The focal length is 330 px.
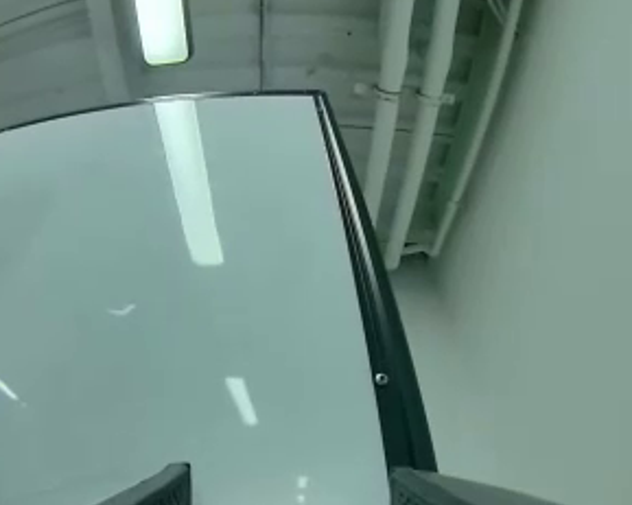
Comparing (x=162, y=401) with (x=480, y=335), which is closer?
(x=162, y=401)

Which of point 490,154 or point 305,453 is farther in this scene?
point 490,154

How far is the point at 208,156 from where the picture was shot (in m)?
0.305

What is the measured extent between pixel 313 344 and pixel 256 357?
1.10 inches

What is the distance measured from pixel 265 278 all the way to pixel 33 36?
201.1cm

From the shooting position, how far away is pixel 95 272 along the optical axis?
0.592 feet

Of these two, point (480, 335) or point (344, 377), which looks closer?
point (344, 377)

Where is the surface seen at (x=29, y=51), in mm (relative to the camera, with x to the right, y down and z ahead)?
(-1394, -1089, 1223)

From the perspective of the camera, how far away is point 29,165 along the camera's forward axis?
1.001 feet

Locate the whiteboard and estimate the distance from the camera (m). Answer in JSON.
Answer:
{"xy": [86, 304], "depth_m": 0.160}

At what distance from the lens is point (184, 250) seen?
7.87 inches

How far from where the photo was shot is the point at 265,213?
0.234 m

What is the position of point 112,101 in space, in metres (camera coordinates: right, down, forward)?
(-0.895, -0.715, 1.300)

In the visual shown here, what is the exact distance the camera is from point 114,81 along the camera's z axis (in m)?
1.249

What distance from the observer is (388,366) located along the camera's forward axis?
0.139 metres

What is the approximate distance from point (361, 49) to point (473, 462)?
78.18 inches

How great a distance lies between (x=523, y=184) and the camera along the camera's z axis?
121.0 cm

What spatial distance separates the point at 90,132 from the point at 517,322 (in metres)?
1.481
